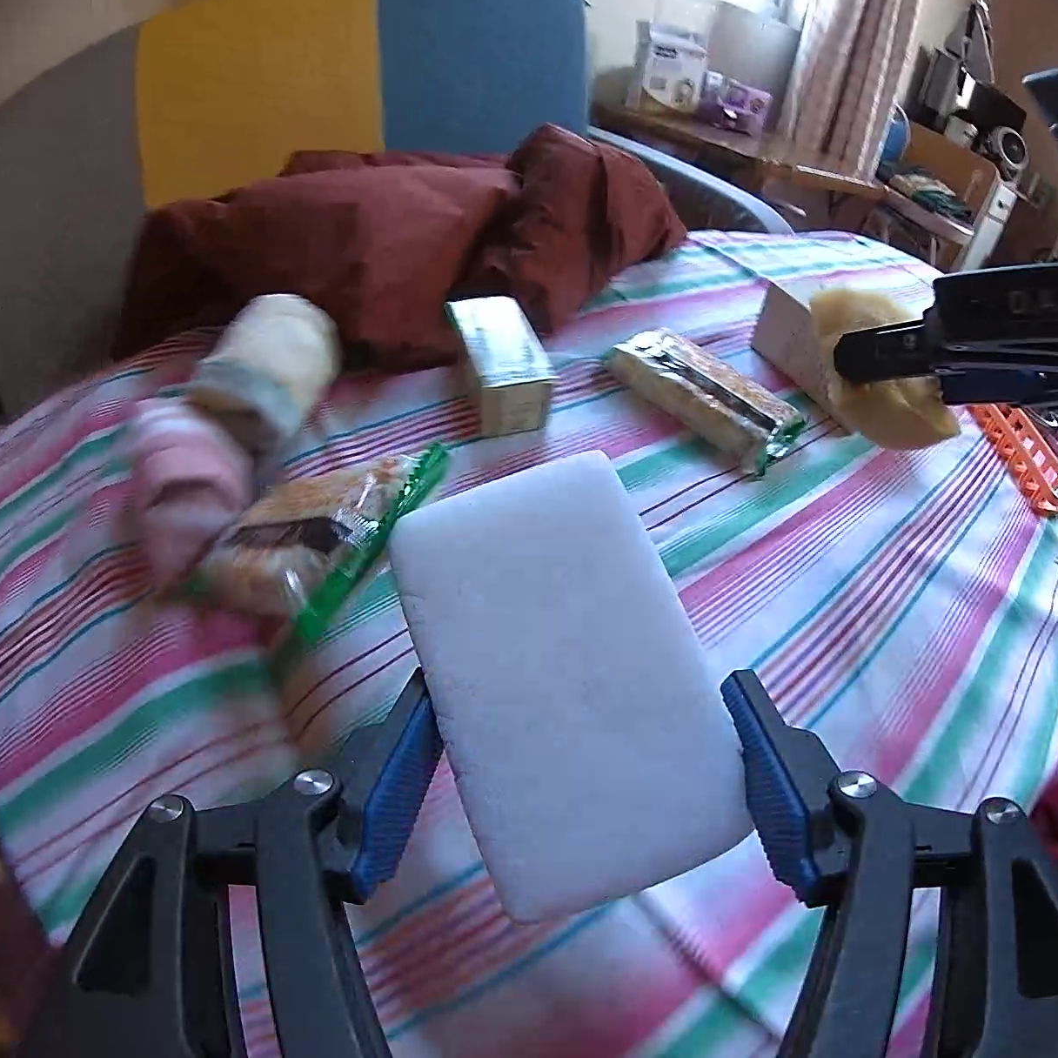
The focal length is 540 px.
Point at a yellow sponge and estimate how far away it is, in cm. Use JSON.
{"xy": [901, 411], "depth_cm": 17.2}
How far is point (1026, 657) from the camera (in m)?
0.192
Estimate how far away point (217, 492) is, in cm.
16.6
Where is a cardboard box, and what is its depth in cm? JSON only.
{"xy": [510, 372], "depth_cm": 21.8}
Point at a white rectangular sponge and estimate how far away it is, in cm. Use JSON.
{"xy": [592, 749], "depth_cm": 9.4}
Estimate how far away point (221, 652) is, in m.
0.152
